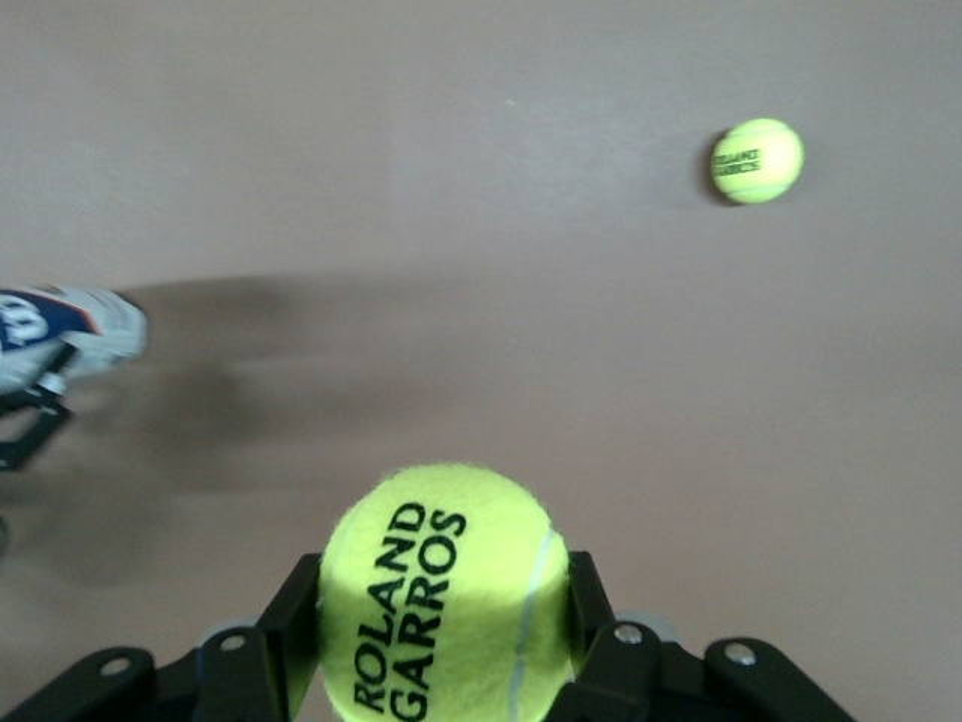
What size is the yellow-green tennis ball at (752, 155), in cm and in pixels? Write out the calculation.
Real size ≈ 6.7 cm
Edge pixels: (729, 132), (785, 188)
Size in pixels = √((785 - 729)² + (188 - 132)²) = 79 px
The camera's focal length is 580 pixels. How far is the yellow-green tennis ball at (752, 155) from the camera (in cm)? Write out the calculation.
Depth = focal length · real size / size in pixels = 580 · 6.7 / 79 = 49.2 cm
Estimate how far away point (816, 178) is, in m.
0.532
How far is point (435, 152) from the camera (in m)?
0.527
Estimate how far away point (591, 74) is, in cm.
51.0
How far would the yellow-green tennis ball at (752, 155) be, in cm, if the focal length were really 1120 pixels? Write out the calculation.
Depth = focal length · real size / size in pixels = 1120 · 6.7 / 79 = 95.0 cm
